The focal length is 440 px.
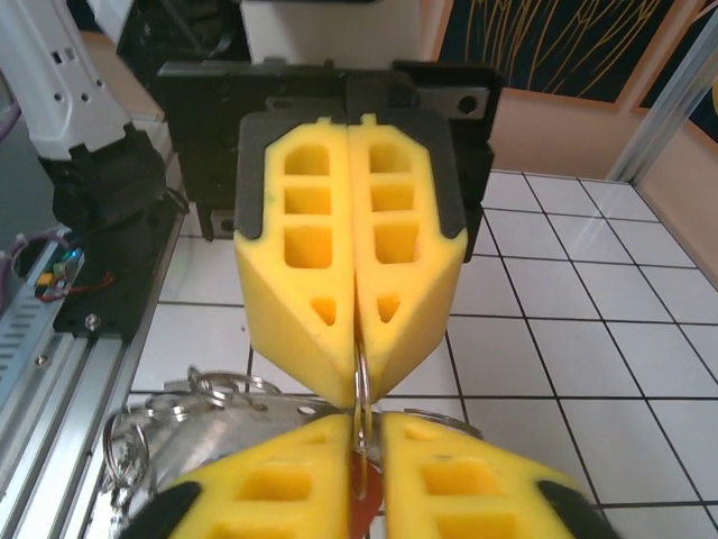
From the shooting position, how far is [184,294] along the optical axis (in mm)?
458

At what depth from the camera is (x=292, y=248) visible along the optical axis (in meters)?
0.098

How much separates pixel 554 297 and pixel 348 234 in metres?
0.505

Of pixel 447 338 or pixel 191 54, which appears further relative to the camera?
pixel 447 338

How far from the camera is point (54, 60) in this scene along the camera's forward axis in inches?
12.36

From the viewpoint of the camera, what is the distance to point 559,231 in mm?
631

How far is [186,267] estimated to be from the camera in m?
0.482

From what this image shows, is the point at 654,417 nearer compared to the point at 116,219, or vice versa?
the point at 116,219

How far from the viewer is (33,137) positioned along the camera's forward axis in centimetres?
34.0

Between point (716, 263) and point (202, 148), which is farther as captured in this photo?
point (716, 263)

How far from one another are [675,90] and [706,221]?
8.43 inches

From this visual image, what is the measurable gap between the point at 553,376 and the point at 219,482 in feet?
1.495

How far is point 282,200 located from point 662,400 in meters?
0.509

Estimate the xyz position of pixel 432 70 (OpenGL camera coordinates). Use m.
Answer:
(0.023, 0.064, -0.138)

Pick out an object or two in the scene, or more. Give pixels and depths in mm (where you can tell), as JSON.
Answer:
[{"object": "narrow slit", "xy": [361, 432], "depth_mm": 89}, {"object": "thin silvery keyring", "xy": [361, 387]}]

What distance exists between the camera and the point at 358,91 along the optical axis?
0.386 ft

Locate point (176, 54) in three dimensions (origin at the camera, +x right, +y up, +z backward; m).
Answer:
(-0.085, 0.102, -0.204)

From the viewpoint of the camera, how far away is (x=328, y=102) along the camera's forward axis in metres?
0.122
